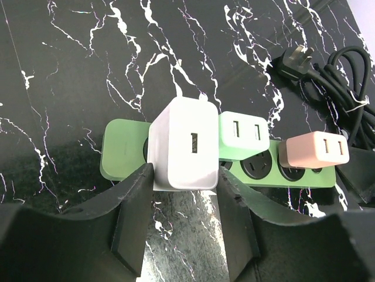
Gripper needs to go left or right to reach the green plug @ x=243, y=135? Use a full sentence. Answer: Relative to my fingers, the green plug @ x=243, y=135 is on my right.
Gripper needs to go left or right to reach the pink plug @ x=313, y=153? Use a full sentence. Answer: Relative to my fingers, the pink plug @ x=313, y=153 is on my right.
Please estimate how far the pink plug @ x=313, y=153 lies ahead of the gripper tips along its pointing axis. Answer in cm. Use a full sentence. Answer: Along the gripper's pointing direction, the pink plug @ x=313, y=153 lies ahead of the fingertips by 3.4 centimetres.
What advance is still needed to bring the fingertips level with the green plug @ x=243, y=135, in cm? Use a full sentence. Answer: Depth-wise, along the approach, the green plug @ x=243, y=135 lies in front of the fingers by 2.5 centimetres.
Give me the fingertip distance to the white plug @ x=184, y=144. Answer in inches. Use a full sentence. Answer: The gap from the gripper tips to the white plug @ x=184, y=144 is around 1.1 inches.
